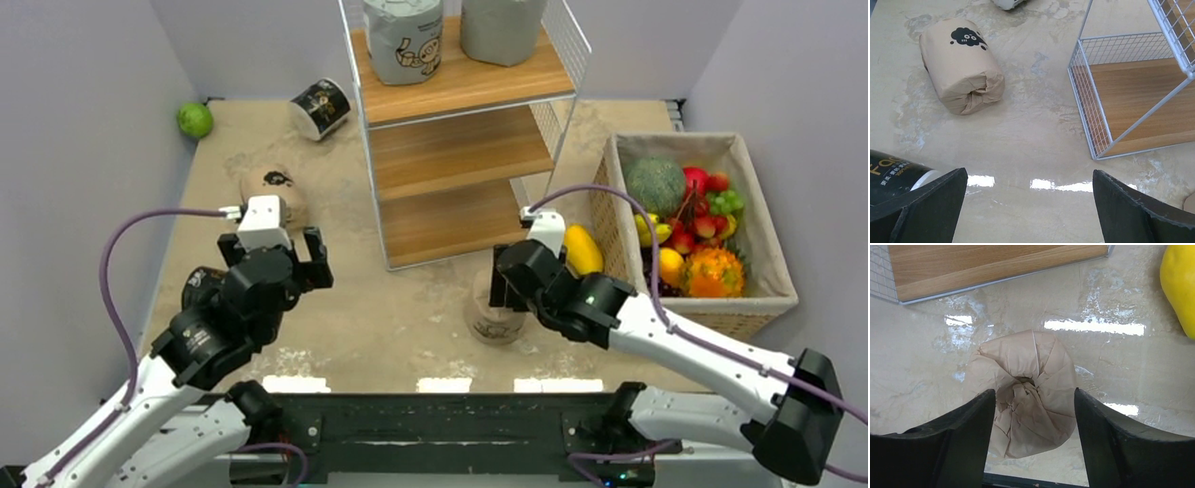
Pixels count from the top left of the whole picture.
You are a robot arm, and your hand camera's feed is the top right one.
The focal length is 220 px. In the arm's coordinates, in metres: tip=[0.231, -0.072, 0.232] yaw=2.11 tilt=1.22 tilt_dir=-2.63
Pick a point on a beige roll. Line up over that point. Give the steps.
Beige roll: at (962, 66)
Where the gripper would land: (1022, 205)
Error right in the image: about -0.093 m
Error up in the image: about 0.183 m
Image right, in the arm's axes = (cos(yaw), sin(yaw)) = (cos(2.11), sin(2.11)) = (-0.513, 0.858)
Image up, in the arm's axes = (-sin(yaw), cos(yaw)) = (-0.858, -0.513)
Move = error right * image right + error up * image up = -0.093 * (-0.513, 0.858) + 0.183 * (-0.858, -0.513) = (-0.109, -0.174) m
Target = tip + move = (0.231, -0.072) + (-0.109, -0.174) = (0.122, -0.246) m
Length of the move = sqrt((-0.109)^2 + (-0.174)^2) = 0.205 m
Already lined up (within 0.02 m)? 0.205 >= 0.02, so no
